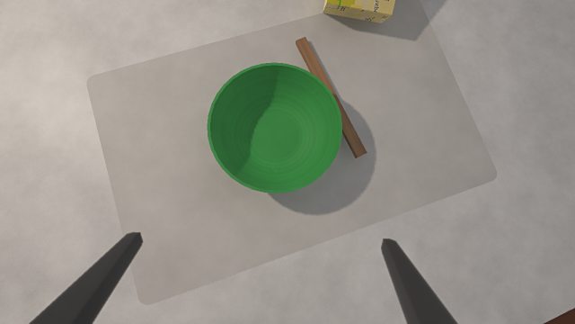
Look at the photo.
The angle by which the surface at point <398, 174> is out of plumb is 90°.
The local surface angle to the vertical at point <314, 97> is 33°.
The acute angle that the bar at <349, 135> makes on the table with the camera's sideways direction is 64°.
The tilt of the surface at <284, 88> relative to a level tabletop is 49°.
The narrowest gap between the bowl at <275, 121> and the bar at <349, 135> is 2 cm.
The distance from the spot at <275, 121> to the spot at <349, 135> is 9 cm.
